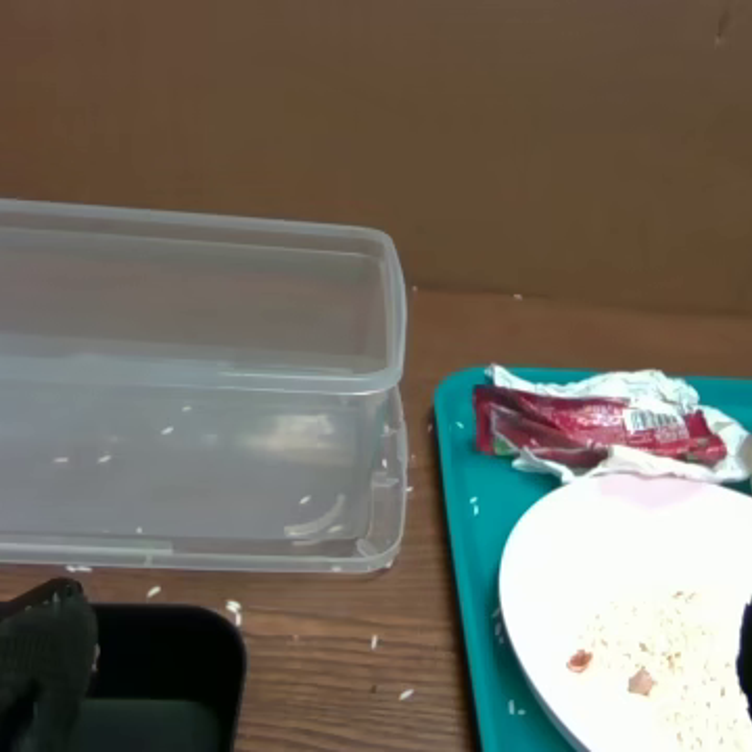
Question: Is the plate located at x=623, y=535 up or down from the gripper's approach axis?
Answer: down

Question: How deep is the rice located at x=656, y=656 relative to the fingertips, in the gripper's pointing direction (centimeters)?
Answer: 13.1 centimeters

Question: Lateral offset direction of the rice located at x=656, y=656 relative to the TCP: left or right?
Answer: right

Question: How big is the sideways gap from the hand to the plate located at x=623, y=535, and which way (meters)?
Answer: right 0.102 meters

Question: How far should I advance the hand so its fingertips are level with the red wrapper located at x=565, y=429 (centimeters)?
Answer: 25.7 centimeters

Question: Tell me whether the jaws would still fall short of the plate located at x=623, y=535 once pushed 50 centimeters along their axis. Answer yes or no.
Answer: no

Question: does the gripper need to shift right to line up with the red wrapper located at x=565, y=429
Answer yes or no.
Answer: yes

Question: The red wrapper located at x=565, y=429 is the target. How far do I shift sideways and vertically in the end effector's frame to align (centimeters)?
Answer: right 8.1 centimeters, down 12.0 centimeters

